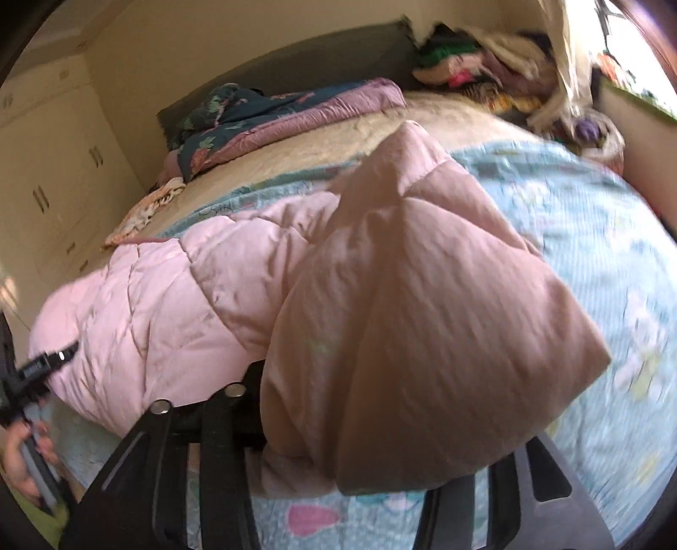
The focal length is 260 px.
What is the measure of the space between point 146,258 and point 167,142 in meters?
2.198

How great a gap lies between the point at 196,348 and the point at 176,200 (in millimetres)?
1119

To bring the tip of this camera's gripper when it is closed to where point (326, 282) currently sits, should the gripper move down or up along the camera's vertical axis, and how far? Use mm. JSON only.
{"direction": "up", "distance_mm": 35}

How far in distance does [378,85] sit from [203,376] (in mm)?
1324

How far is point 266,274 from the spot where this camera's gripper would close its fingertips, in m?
0.064

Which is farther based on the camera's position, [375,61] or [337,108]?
[375,61]

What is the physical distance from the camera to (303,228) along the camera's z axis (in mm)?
183

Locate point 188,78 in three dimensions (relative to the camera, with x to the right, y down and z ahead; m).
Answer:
(-1.268, -1.698, 1.440)

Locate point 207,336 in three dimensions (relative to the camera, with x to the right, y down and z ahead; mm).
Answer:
(-74, 34, 132)

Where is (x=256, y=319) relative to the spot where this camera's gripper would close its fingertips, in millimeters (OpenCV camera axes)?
(-45, -14, 5)

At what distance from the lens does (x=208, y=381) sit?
4.40 inches

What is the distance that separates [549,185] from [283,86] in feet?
6.008

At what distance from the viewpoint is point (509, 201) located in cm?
28.8

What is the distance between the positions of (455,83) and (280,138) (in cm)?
102.6

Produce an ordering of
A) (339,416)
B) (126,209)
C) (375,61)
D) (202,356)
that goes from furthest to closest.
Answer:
1. (126,209)
2. (375,61)
3. (202,356)
4. (339,416)

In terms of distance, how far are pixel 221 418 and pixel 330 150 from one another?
2.429ft

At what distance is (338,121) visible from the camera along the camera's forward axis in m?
0.997

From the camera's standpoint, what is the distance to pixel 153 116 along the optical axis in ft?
5.270

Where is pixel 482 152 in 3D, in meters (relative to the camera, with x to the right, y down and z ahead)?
(0.281, -0.241, 0.402)

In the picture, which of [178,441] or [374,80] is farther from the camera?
[374,80]

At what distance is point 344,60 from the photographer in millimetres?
1337

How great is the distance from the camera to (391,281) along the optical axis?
0.066 meters

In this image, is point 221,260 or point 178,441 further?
point 221,260

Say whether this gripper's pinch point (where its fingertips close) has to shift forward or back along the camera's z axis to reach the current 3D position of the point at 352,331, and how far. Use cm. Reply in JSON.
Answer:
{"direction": "back", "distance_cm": 6.0}

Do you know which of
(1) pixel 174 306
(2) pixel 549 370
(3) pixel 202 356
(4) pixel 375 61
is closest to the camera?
(2) pixel 549 370

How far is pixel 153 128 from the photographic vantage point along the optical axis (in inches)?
66.45

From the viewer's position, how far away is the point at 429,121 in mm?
683
